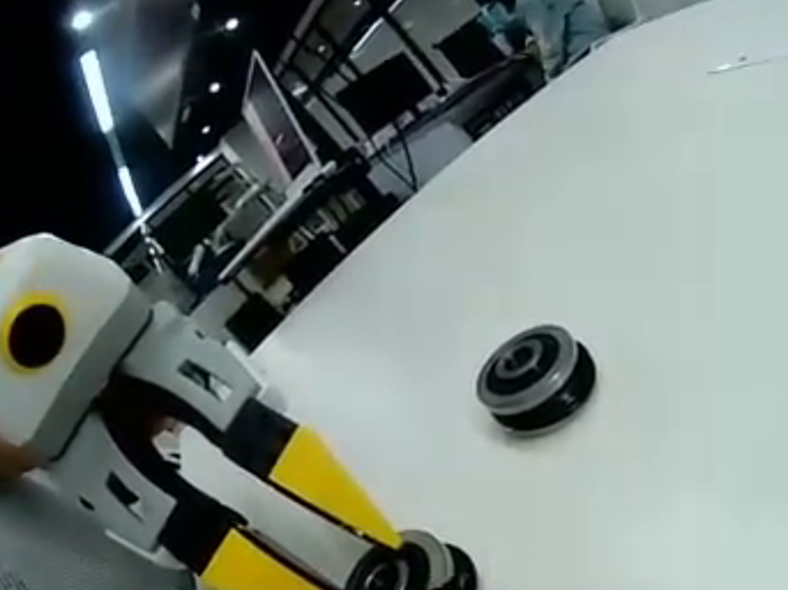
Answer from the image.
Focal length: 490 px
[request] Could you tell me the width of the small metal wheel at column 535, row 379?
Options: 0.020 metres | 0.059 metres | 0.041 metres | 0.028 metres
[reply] 0.041 metres
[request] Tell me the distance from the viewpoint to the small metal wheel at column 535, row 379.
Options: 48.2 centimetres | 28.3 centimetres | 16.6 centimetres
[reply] 16.6 centimetres
